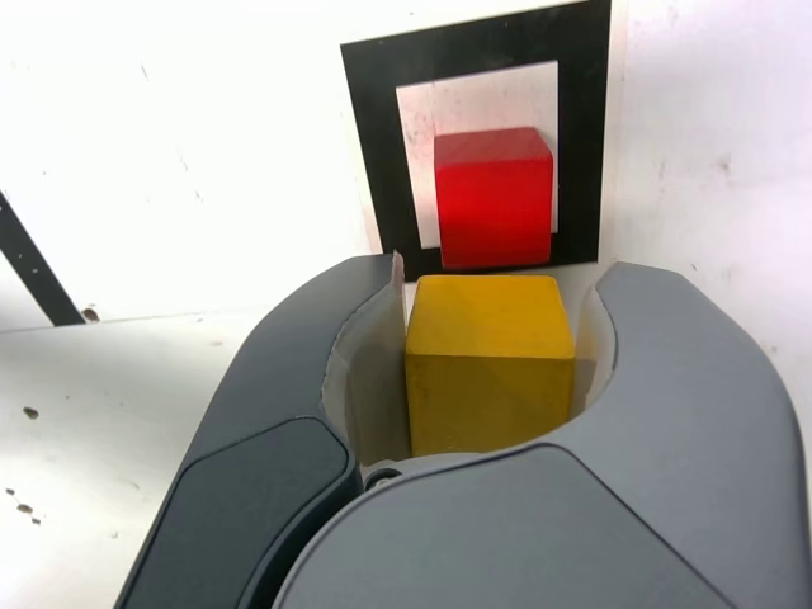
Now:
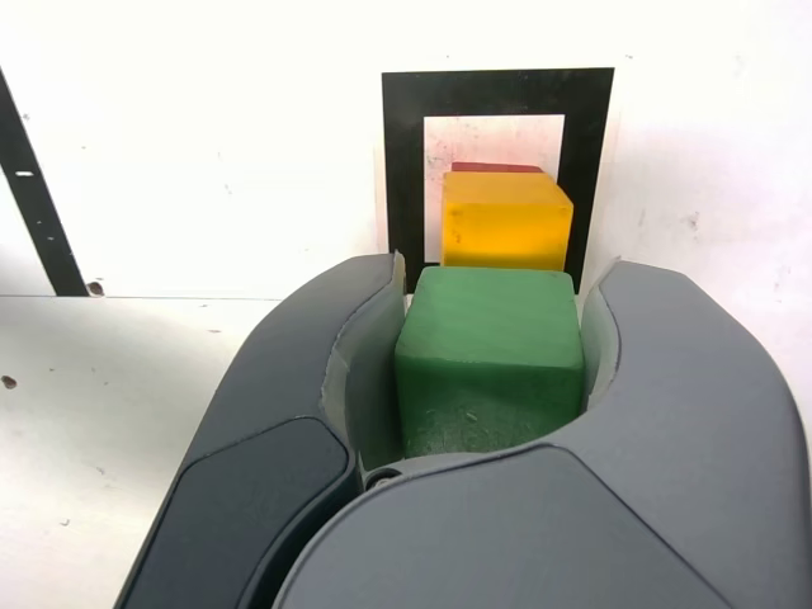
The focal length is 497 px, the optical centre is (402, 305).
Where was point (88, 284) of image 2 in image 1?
[82, 312]
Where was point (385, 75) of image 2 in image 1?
[344, 47]
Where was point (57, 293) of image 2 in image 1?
[54, 324]
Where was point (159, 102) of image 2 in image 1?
[109, 113]
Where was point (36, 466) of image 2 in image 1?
[74, 487]
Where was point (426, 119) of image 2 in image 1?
[399, 91]
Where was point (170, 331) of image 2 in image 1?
[172, 349]
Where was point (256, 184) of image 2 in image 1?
[228, 188]
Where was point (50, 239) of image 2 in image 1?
[34, 271]
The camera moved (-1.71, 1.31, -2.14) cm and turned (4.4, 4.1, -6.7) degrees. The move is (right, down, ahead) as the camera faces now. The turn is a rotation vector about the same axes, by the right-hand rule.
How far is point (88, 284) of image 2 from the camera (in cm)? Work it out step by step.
Match in image 1: (82, 312)
Lens distortion: small
With the camera's turn undone = (82, 312) rotated by (-4.4, -4.1, 6.7) degrees = (28, 310)
Disparity in x = 28 − 88 = -60 px
Pixels from centre = 28 − 402 = -374 px
Depth = (focal length × move right − pixels from centre × move ahead) / disparity = (497 × (-1.71) − (-374) × (-2.14)) / (-60) = (-849.87 − 800.36) / (-60) = -1650.23 / (-60) = 27.5 cm
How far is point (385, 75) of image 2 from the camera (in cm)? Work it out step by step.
Match in image 1: (344, 47)
Lens distortion: small
With the camera's turn undone = (344, 47) rotated by (-4.4, -4.1, 6.7) degrees = (338, 85)
Disparity in x = 338 − 385 = -47 px
Pixels from centre = 338 − 402 = -64 px
Depth = (focal length × move right − pixels from centre × move ahead) / disparity = (497 × (-1.71) − (-64) × (-2.14)) / (-47) = (-849.87 − 136.96) / (-47) = -986.83 / (-47) = 21.0 cm
